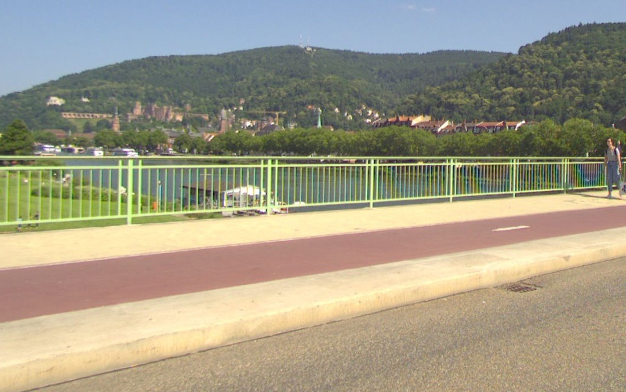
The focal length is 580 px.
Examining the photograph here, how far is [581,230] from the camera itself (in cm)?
919

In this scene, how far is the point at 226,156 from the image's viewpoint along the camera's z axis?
34.1ft

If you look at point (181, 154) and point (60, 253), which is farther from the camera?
point (181, 154)

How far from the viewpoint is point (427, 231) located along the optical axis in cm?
908

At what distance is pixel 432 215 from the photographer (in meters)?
11.0

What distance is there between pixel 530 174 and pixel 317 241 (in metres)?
9.23

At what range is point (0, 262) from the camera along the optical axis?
6787 millimetres

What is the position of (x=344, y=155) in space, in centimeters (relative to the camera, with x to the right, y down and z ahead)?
(65, -80, 1188)

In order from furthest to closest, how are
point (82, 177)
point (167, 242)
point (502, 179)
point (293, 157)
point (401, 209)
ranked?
point (502, 179) > point (401, 209) > point (293, 157) > point (82, 177) > point (167, 242)

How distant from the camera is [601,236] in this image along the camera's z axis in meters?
8.69

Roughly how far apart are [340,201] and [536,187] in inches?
264

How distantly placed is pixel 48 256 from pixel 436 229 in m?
5.34

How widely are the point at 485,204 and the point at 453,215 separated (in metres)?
2.50

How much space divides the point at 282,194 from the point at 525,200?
6.47 metres

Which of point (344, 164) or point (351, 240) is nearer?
point (351, 240)

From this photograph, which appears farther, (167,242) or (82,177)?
(82,177)

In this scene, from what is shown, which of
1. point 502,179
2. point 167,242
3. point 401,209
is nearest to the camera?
point 167,242

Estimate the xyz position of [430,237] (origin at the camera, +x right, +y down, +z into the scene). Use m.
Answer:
(1.73, 0.59, 8.42)

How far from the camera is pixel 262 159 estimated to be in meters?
10.8

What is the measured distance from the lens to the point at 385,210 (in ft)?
38.4

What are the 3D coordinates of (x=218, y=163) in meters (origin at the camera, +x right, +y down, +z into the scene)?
(-1.63, -0.56, 10.50)

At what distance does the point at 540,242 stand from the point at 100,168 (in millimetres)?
6596

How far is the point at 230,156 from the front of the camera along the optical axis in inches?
411
